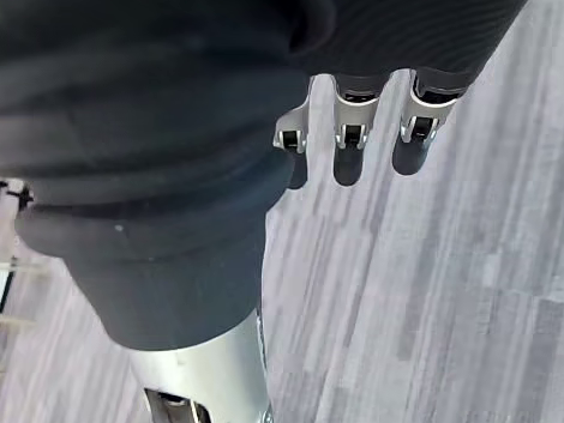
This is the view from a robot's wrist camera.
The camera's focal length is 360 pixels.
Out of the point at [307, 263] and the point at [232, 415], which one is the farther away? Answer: the point at [307, 263]
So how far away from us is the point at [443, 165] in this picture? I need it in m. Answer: 0.613 m
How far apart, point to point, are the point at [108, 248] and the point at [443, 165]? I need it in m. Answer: 0.639 m
